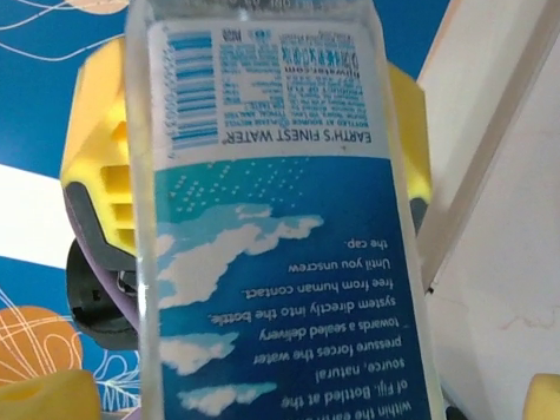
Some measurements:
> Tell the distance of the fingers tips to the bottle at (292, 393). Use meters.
0.026
